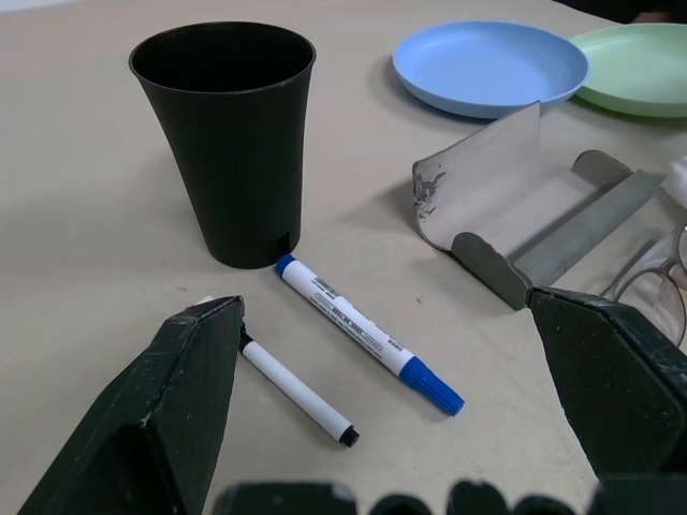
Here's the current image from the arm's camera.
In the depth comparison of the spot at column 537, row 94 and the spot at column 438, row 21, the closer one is the spot at column 537, row 94.
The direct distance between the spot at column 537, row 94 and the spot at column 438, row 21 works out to 19.8 cm.
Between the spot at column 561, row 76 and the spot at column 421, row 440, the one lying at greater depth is the spot at column 561, row 76.
